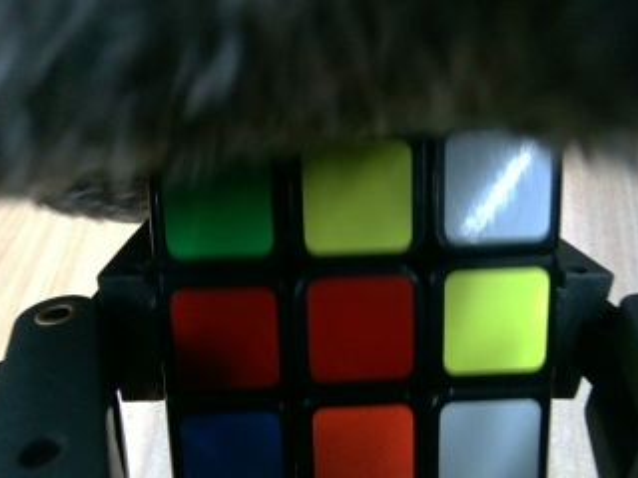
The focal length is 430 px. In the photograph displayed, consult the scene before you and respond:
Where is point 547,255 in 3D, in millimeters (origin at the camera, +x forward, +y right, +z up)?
(68, 35, -3)

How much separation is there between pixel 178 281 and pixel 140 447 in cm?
12.3

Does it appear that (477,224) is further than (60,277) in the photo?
No

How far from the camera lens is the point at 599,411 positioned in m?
0.067

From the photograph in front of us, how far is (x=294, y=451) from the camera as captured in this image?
0.237 ft

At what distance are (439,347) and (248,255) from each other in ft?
0.110

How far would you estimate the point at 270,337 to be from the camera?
0.069 metres

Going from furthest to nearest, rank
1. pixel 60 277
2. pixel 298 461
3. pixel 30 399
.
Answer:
pixel 60 277, pixel 298 461, pixel 30 399

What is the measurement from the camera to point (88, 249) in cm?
20.8

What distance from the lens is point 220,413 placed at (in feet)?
0.233

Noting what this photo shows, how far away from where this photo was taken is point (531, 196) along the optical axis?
0.066m

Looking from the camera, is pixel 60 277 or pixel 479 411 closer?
pixel 479 411

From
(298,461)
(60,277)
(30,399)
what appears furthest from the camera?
(60,277)

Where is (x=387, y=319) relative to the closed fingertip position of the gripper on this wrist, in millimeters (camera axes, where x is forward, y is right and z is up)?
(-39, 10, -17)

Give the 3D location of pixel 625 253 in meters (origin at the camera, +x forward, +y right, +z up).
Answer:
(0.163, 0.113, -0.006)

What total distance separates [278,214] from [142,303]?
0.094ft

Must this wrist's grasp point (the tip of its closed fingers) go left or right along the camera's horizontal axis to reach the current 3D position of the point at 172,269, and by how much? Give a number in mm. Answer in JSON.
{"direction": "left", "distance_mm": 24}

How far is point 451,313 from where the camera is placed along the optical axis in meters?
0.068

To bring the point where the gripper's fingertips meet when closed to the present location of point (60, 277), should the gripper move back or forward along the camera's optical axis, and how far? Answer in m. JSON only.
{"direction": "forward", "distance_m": 0.095}

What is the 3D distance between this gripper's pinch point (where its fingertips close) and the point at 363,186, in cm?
4.3

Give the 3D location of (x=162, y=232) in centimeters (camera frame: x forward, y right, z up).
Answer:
(6.7, -2.4, 0.1)

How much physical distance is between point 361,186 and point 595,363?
0.048 metres

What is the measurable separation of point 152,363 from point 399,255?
0.046 meters

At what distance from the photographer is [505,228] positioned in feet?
0.220

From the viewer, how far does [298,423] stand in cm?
7.1
